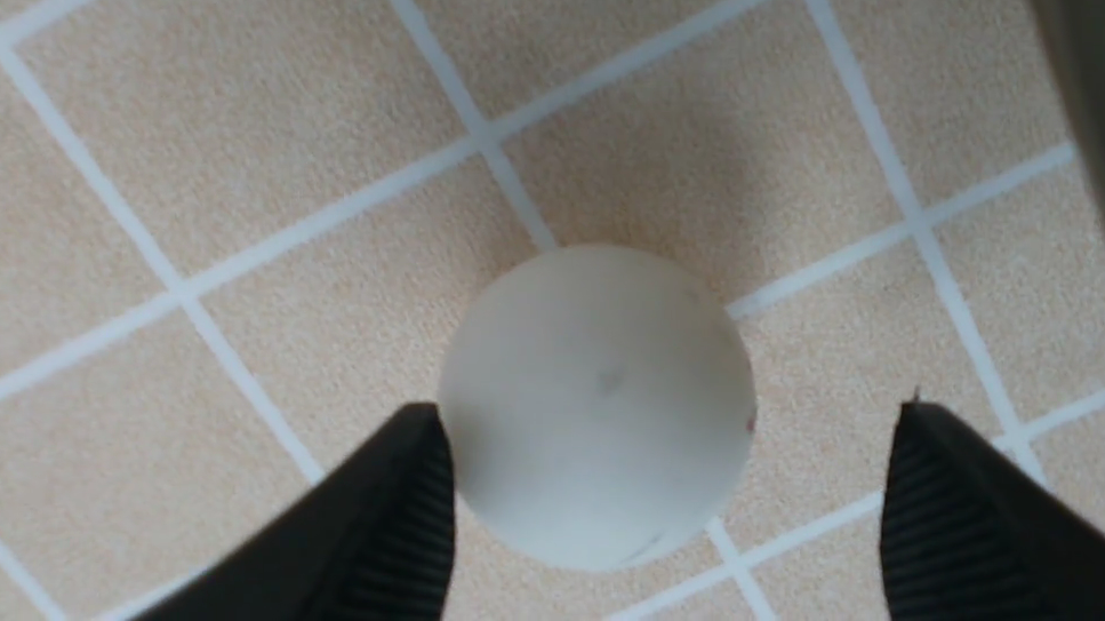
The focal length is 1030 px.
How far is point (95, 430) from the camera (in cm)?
14.5
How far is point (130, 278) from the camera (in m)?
0.138
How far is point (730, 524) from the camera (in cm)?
15.5
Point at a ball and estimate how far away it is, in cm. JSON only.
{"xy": [597, 399], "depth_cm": 10.8}
